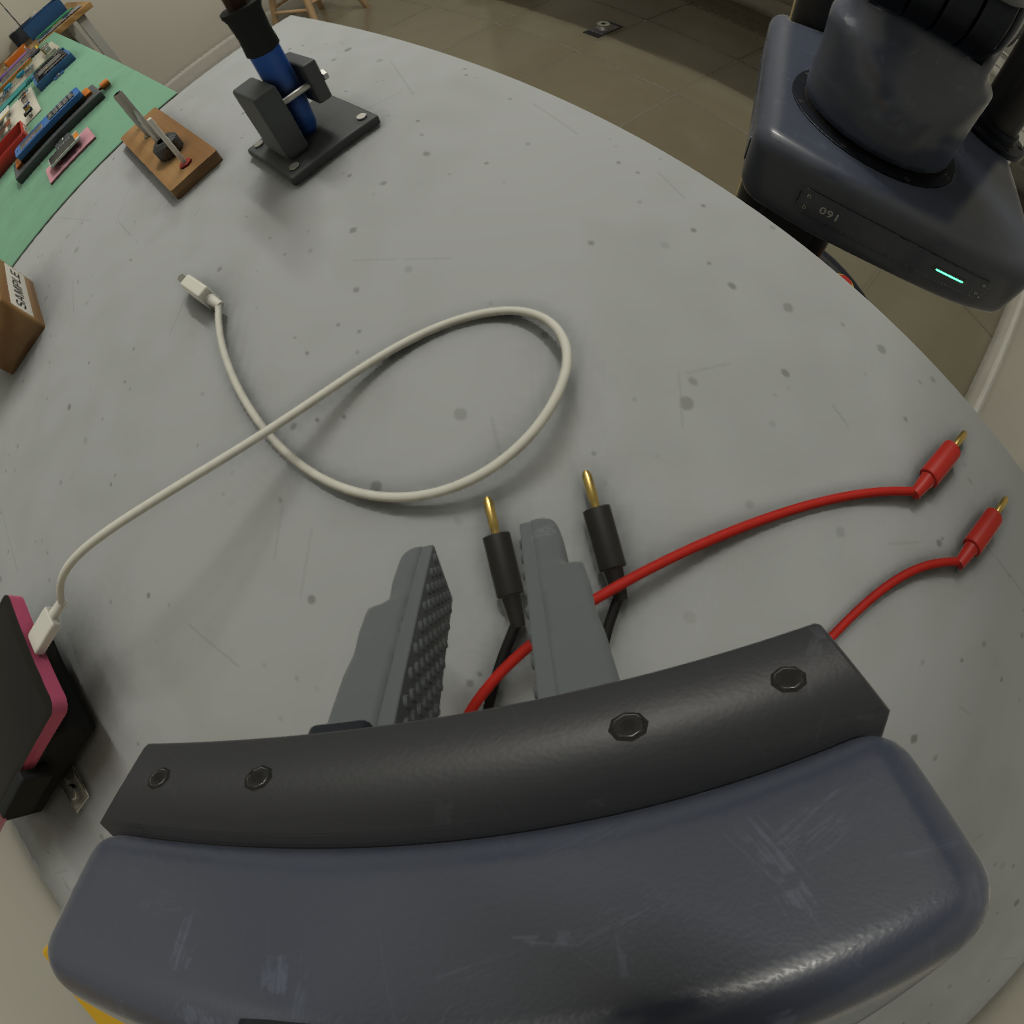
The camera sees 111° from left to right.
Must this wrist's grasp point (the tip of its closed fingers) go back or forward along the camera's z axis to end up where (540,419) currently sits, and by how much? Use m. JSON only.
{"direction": "forward", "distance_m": 0.043}

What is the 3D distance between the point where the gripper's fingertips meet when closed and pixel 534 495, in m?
0.06

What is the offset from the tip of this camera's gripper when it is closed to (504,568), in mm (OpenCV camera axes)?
(5, 6, 39)

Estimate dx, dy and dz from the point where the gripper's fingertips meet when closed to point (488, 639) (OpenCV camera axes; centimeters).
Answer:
(-0.1, 3.5, 4.5)

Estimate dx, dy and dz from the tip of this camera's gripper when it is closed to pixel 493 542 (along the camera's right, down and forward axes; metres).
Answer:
(0.001, -0.004, 0.041)

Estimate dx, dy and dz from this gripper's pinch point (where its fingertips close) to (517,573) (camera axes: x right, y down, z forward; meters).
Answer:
(0.010, 0.008, 0.041)

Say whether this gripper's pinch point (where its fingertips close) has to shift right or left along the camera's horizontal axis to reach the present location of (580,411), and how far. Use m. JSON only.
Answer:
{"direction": "right", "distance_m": 0.036}

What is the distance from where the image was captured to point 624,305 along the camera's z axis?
22.1 cm

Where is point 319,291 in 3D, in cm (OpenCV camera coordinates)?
(-9.8, -11.3, 24.1)

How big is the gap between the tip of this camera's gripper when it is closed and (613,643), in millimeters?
71

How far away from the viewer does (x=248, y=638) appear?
8.33 inches

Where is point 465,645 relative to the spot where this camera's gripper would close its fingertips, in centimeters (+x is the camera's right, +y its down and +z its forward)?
(-1.0, 3.7, 4.6)

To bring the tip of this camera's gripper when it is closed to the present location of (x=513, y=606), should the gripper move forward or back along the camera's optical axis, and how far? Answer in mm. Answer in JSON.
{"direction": "forward", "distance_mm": 38}

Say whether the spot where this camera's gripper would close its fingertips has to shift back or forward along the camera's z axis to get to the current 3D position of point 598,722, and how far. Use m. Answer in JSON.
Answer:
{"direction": "back", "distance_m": 0.096}

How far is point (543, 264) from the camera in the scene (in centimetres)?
22.9

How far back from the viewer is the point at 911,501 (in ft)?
0.62

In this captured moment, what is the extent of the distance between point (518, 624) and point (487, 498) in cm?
5.0

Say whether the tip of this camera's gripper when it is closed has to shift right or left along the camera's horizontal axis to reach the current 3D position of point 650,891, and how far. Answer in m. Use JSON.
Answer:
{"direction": "right", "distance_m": 0.020}
